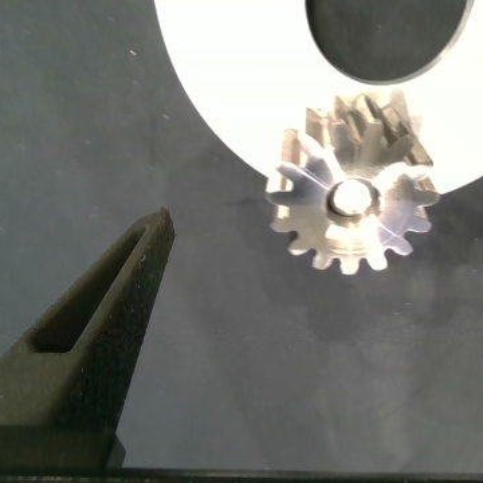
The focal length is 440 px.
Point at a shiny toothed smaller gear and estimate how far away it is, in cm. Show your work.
Position in the image: (352, 193)
Edges: (289, 231), (416, 142)
Span in pixels = √((416 − 289)² + (231 − 142)²) = 155 px
Actual span ≈ 4.4 cm
Depth = focal length × actual span / span in pixels = 440 × 4.4 / 155 = 12.5 cm
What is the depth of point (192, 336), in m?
0.207
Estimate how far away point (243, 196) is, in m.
0.168
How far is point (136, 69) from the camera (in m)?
0.142
